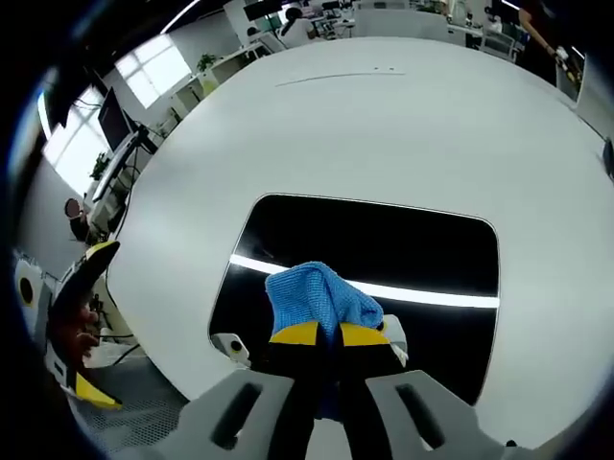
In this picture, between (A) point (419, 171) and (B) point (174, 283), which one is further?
(B) point (174, 283)

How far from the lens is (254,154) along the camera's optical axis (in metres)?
0.252

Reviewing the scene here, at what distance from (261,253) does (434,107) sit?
301 mm

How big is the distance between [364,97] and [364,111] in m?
0.051

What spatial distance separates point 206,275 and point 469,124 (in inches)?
14.86

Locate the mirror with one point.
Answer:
(384, 254)

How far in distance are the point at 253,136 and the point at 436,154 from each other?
0.259m

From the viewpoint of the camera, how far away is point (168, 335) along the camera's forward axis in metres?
0.163

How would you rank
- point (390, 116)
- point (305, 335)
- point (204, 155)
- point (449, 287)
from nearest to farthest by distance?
point (305, 335) < point (449, 287) < point (390, 116) < point (204, 155)

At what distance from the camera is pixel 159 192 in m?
0.311

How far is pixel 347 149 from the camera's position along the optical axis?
0.209m

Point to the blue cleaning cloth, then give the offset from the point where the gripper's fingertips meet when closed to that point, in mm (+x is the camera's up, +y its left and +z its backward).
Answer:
(317, 297), offset (18, 11, 13)

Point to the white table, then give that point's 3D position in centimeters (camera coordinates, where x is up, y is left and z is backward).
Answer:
(403, 115), at (15.8, -11.5, -21.8)

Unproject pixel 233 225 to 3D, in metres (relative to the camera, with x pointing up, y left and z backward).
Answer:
(0.008, 0.090, -0.203)

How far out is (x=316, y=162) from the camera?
0.212m

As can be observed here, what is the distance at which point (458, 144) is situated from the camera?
176 millimetres

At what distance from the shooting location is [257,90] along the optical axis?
40.4cm

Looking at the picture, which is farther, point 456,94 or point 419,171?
point 456,94

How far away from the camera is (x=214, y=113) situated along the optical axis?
16.50 inches

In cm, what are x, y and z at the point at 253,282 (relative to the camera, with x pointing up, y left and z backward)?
(-4.2, 5.4, -16.2)
